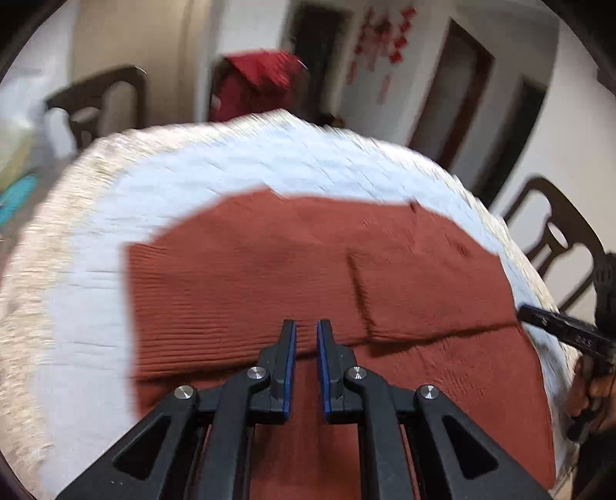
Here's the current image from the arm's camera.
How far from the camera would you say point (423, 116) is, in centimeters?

About 231.5 cm

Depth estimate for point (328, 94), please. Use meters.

About 2.817 m

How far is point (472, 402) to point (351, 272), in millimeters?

About 143 mm

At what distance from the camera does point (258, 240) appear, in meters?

About 0.176 m

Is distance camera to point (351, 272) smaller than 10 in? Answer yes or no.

Yes

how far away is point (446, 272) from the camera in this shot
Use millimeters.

About 206 mm

